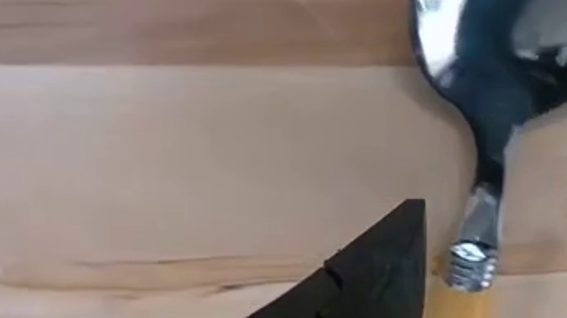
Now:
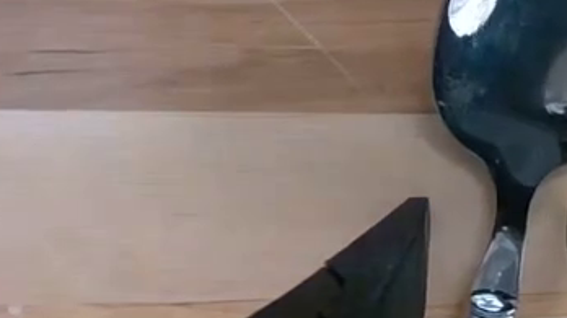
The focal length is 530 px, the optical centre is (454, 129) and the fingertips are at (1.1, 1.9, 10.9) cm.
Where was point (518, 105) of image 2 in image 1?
[495, 53]
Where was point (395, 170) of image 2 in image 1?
[374, 123]
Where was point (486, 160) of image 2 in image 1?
[465, 112]
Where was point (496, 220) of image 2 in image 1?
[476, 172]
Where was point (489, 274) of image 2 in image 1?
[470, 229]
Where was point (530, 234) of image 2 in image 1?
[509, 185]
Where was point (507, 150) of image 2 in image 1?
[485, 101]
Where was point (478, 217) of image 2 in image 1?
[458, 170]
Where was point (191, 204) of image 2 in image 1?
[174, 161]
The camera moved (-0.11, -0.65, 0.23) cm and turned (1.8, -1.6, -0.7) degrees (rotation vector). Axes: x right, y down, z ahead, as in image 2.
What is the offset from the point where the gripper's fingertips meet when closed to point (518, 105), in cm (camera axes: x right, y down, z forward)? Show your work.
In image 1: (495, 53)
Lens distortion: small
With the camera's turn undone = (495, 53) rotated by (-1.8, 1.6, 0.7) degrees = (511, 70)
Shift in y = 70 - 105 = -35 px
Pixels from centre = 70 - 129 = -59 px
Depth = (focal length * move down - pixels from centre * move ahead) / shift = (530 * (-0.65) - (-59) * 0.23) / (-35) = (-344.5 - (-13.57)) / (-35) = -330.93 / (-35) = 9.5 cm
Right of the camera = (x - centre x) * depth / focal length = (518 - 454) * 9.5 / 530 = 1.1 cm
Down from the camera = (y - centre y) * depth / focal length = (105 - 129) * 9.5 / 530 = -0.4 cm
Offset = (right, down, depth) - fingertips = (1.1, -0.4, 9.5) - (1.1, 1.9, 10.9) = (0.0, -2.3, -1.4) cm
Between the fingers? no
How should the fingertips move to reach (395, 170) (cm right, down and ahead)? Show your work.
In image 1: (374, 123)
Lens distortion: small
With the camera's turn undone = (374, 123) rotated by (-1.8, 1.6, 0.7) degrees = (389, 139)
Shift in y = 139 - 170 = -31 px
Pixels from centre = 139 - 129 = 10 px
Depth = (focal length * move down - pixels from centre * move ahead) / shift = (530 * (-0.65) - 10 * 0.23) / (-31) = (-344.5 - 2.3) / (-31) = -346.8 / (-31) = 11.2 cm
Right of the camera = (x - centre x) * depth / focal length = (395 - 454) * 11.2 / 530 = -1.2 cm
Down from the camera = (y - centre y) * depth / focal length = (170 - 129) * 11.2 / 530 = 0.9 cm
Offset = (right, down, depth) - fingertips = (-1.2, 0.9, 11.2) - (1.1, 1.9, 10.9) = (-2.3, -1.0, 0.3) cm
Between the fingers? maybe
